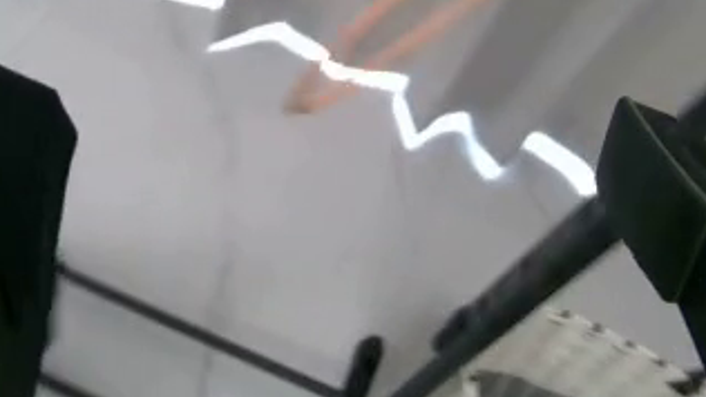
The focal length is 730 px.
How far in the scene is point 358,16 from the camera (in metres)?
1.313

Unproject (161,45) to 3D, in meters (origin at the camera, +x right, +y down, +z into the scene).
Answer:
(-0.355, -0.285, 1.306)

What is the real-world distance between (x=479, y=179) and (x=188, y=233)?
1.802 feet

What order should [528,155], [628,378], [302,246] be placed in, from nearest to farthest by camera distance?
[628,378]
[302,246]
[528,155]

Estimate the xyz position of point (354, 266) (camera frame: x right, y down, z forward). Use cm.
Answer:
(-0.1, 10.9, 121.7)

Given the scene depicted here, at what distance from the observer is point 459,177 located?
4.477 ft

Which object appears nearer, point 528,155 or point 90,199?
point 90,199

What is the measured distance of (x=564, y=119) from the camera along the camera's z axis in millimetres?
1362

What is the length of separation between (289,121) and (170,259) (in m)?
0.348

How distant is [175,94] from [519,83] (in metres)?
0.610

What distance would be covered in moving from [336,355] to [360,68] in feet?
1.848

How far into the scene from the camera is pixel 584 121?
1.350 metres

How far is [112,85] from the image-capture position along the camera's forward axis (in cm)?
123.5

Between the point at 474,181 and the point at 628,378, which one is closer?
the point at 628,378

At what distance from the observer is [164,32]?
4.335ft

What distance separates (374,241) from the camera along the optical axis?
124.9cm

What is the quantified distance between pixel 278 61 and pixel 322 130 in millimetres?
168

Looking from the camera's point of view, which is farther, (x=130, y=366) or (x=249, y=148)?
(x=249, y=148)

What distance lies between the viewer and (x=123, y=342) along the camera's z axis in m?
1.038

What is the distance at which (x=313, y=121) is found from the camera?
4.372 feet

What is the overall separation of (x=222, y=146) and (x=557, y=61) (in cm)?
58.7

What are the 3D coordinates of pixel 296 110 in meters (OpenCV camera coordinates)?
(-0.107, -0.165, 1.334)

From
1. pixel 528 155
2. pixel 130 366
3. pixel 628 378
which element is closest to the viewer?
pixel 628 378
